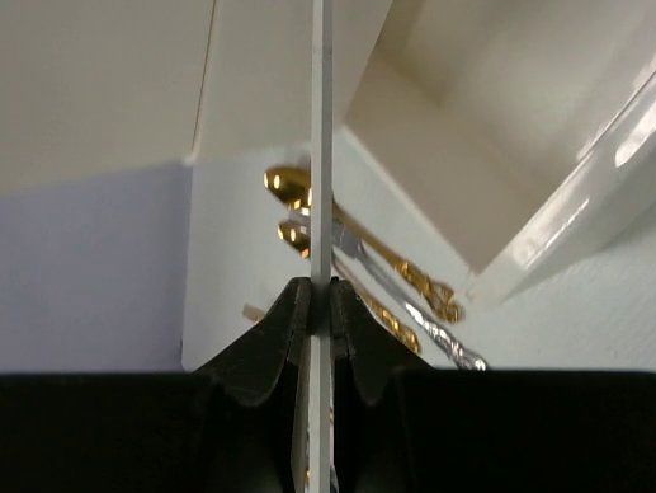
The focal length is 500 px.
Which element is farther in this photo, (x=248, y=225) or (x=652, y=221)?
(x=248, y=225)

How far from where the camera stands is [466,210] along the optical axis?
225 mm

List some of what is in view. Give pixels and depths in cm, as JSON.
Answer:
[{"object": "white chopstick", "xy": [322, 109], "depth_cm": 14.8}, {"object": "drawer", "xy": [591, 198], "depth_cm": 15.6}]

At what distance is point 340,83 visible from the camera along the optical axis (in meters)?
0.22

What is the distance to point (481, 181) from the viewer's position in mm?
245

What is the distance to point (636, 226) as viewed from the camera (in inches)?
8.53

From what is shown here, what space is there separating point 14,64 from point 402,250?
25.8 centimetres

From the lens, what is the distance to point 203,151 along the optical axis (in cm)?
21.0

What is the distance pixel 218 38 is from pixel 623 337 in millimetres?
220

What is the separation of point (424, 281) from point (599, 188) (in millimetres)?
189

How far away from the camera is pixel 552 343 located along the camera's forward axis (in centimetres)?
26.9

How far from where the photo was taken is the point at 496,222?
0.23 metres

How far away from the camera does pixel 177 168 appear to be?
2.160 feet

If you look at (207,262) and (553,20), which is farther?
(207,262)

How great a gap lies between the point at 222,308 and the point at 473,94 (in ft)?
1.66

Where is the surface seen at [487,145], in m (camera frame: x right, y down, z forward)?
(0.085, -0.054, 0.265)

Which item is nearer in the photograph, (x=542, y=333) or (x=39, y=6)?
(x=39, y=6)

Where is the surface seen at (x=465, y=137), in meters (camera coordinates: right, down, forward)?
(0.074, -0.059, 0.269)
